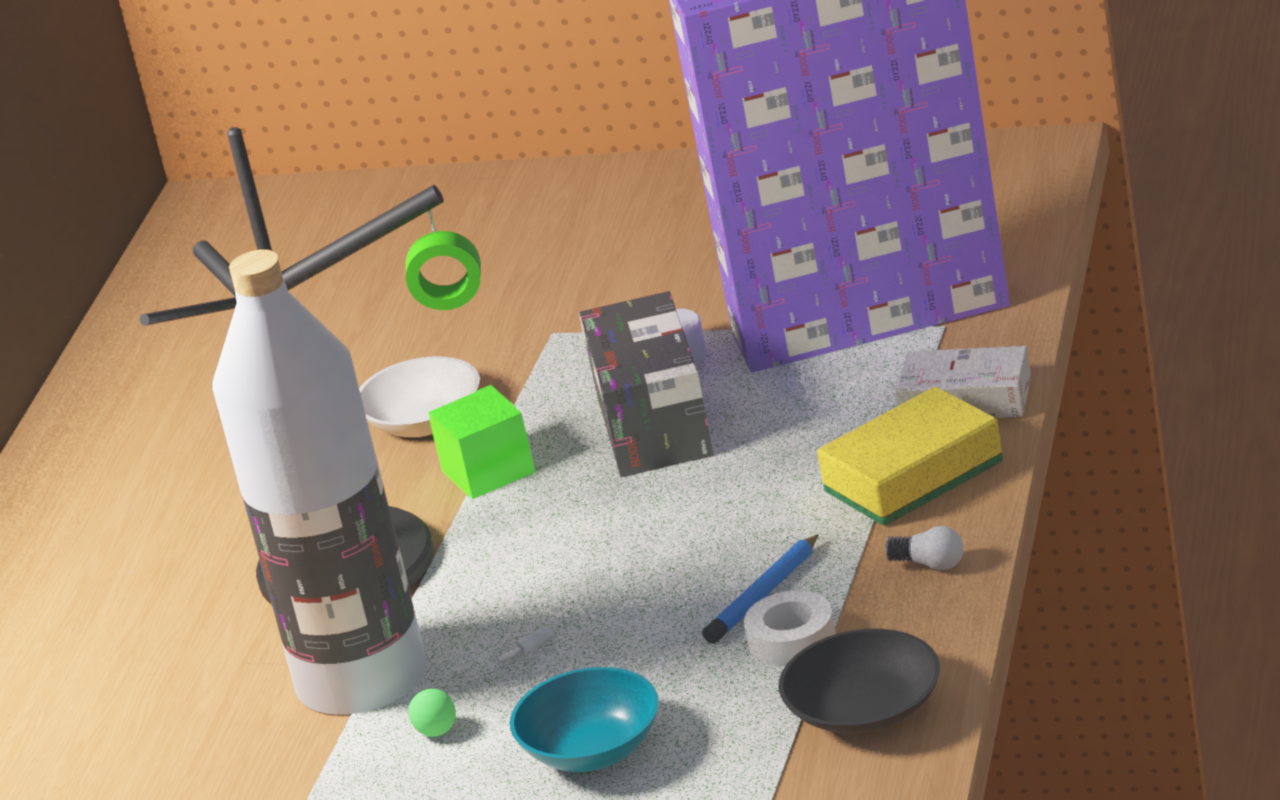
the box at pixel (x=646, y=384) camera depth	9 feet
depth reading for the ball at pixel (x=432, y=712)	8 feet
camera-nearest of the bowl at pixel (x=859, y=680) and the spot at pixel (x=150, y=468)	the bowl at pixel (x=859, y=680)
